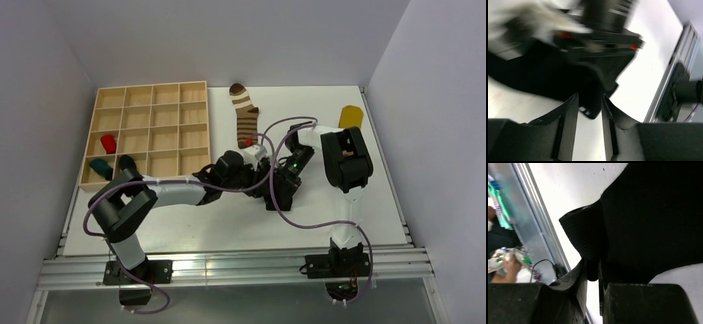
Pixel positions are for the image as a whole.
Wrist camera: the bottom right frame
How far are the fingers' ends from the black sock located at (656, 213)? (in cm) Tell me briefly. From the end effector fingertips to the black sock located at (656, 213) it is 8.4 cm.
